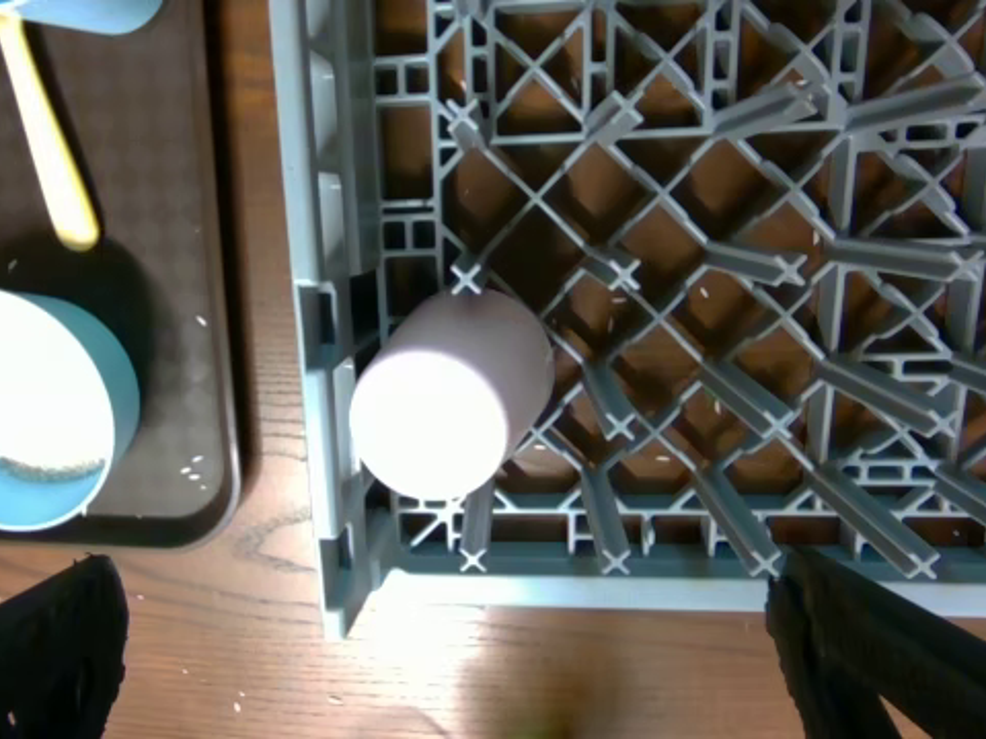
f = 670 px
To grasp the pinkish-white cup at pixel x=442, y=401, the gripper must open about 58 millimetres.
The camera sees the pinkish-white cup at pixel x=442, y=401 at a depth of 226 millimetres.
